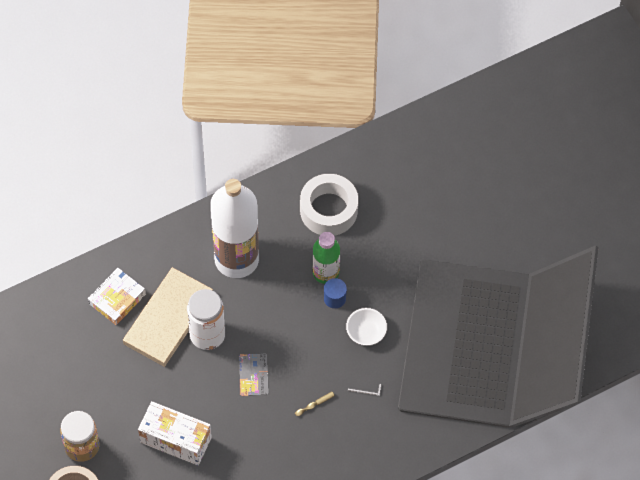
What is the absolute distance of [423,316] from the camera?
467.6 cm

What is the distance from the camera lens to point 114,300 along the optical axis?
467.0cm

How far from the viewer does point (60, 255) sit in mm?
5760

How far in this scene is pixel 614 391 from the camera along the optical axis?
561.5 cm

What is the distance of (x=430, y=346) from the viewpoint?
15.248ft

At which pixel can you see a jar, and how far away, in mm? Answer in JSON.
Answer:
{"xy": [206, 319], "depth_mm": 4526}

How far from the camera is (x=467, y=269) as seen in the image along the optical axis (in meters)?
4.72

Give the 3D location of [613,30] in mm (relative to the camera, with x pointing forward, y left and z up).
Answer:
(4981, -611, 436)

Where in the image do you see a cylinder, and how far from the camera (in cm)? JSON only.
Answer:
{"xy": [335, 293], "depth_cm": 465.8}

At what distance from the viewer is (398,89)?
5971 millimetres

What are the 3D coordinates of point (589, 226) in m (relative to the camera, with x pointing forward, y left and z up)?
(4.779, -0.539, 0.027)

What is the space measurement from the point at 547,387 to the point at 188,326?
70.8cm

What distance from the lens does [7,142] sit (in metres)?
5.89

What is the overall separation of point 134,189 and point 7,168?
318 mm

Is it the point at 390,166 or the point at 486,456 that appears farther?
the point at 486,456

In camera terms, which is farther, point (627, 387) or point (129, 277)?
point (627, 387)

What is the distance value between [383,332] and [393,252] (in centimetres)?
18.5

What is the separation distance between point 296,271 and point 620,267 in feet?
2.11
